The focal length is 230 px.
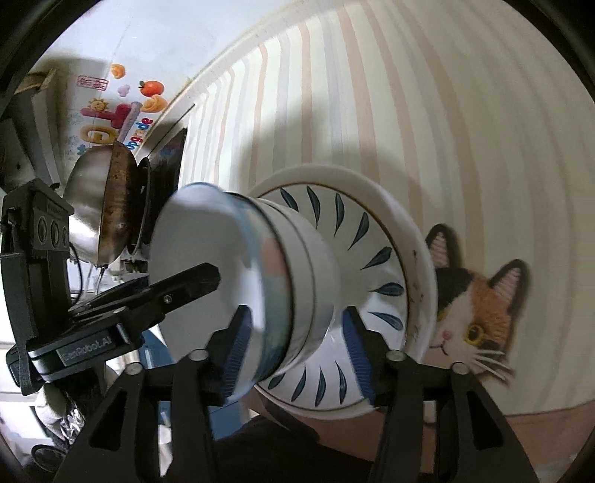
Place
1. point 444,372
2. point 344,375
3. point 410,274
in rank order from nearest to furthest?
1. point 444,372
2. point 410,274
3. point 344,375

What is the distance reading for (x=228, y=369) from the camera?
0.240 ft

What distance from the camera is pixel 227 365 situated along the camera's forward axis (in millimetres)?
72

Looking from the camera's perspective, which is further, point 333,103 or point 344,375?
point 333,103

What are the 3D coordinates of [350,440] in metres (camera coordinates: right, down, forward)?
(0.059, 0.198, 0.168)

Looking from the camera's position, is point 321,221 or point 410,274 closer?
point 410,274

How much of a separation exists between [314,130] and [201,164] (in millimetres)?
228

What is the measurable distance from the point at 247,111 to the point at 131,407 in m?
0.336

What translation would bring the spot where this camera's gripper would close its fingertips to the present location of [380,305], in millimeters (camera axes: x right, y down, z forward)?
(57, 0, 10)

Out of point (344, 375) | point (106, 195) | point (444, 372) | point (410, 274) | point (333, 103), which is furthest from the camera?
point (106, 195)

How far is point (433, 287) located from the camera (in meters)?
0.115

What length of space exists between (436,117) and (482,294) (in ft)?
0.462

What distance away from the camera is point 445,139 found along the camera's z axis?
0.130m

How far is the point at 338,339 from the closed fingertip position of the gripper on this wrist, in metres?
0.060

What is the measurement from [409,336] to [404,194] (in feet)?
0.335

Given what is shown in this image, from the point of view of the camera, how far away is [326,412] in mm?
147

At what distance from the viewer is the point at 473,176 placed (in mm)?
119

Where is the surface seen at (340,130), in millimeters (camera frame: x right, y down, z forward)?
(43, -113, 187)

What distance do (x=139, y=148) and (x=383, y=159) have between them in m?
0.756

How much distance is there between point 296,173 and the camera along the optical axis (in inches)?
6.43

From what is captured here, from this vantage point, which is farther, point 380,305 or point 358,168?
point 358,168

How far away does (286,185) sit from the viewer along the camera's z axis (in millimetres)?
170

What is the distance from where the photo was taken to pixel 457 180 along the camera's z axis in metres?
0.127

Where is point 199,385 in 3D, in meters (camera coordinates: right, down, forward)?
(-0.031, 0.045, 0.061)

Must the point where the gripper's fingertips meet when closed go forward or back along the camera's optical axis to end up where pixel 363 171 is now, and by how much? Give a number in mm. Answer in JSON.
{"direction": "forward", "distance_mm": 46}

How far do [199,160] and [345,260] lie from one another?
12.81 inches

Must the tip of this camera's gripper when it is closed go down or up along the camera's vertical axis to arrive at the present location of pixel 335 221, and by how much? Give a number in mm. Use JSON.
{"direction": "up", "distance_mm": 57}
